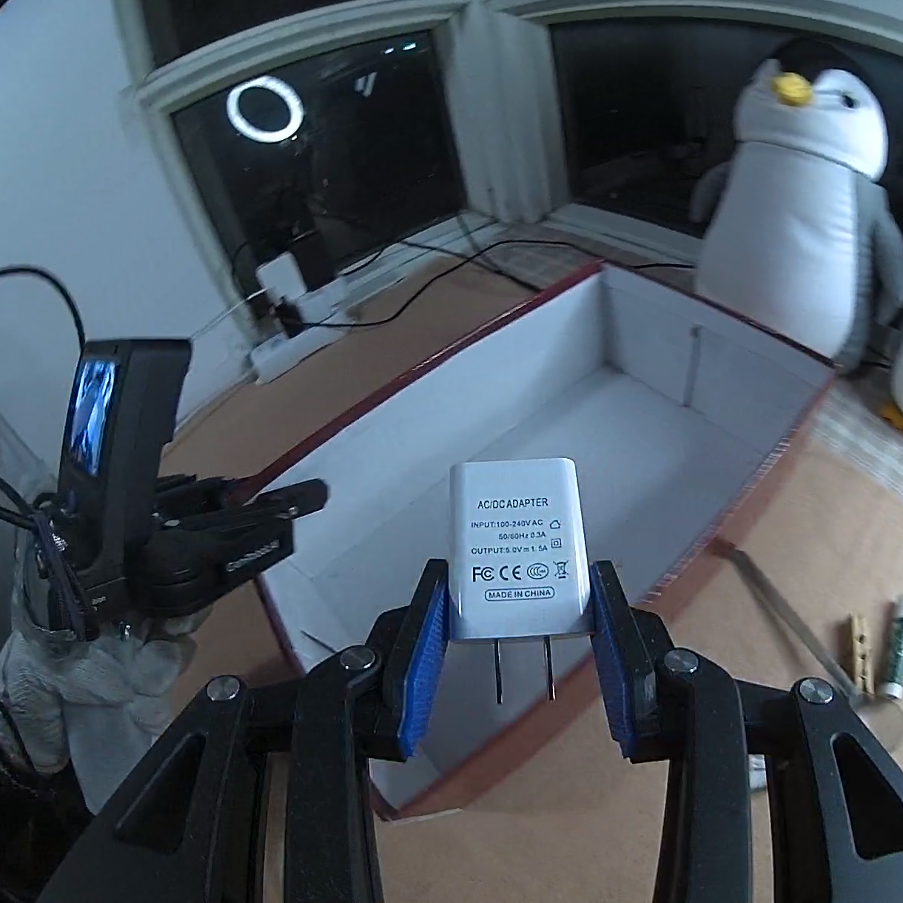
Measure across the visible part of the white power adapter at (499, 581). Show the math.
Physical span ≈ 3.5 cm
Edges: (450, 584), (588, 577)
Apparent span = sqrt((588 - 450)^2 + (584 - 577)^2) = 138 px
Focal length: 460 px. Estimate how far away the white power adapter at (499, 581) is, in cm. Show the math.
Depth = focal length * physical span / apparent span = 460 * 3.5 / 138 = 11.7 cm
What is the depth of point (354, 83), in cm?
40.7
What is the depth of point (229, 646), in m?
0.261
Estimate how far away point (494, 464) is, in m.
0.128
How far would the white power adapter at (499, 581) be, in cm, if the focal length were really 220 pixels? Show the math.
Depth = focal length * physical span / apparent span = 220 * 3.5 / 138 = 5.6 cm
